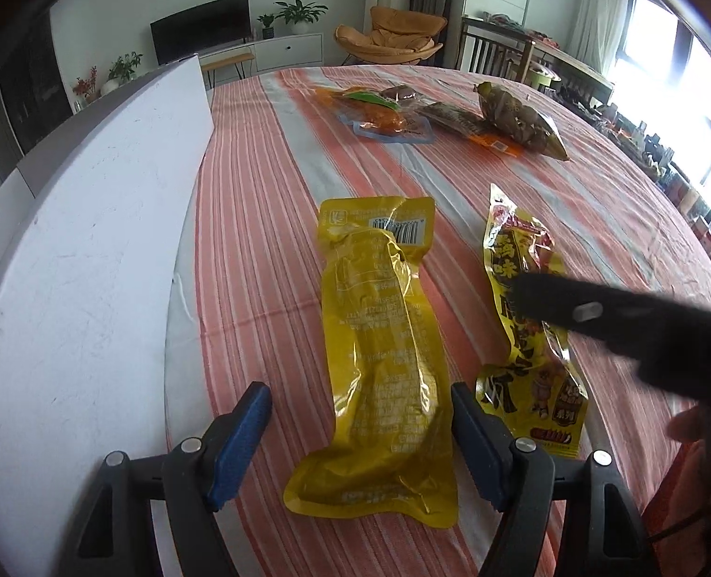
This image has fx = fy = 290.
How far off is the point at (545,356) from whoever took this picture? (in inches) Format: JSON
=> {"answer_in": 4.6}
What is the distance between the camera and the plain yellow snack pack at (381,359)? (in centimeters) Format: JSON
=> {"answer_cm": 10.5}
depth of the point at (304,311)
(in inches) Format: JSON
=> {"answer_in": 5.6}
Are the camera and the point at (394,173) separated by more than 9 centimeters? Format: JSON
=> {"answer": true}
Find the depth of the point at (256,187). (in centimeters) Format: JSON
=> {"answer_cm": 20.0}
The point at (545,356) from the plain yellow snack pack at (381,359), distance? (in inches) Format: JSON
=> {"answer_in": 3.3}
